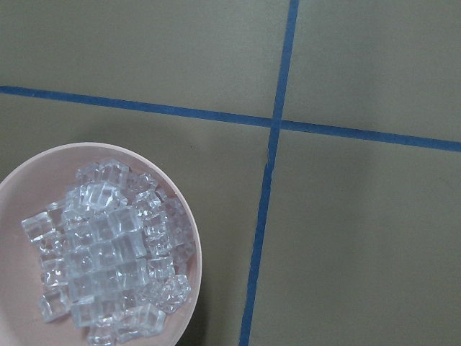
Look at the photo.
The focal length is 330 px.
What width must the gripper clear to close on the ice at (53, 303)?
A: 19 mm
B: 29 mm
B: 29 mm
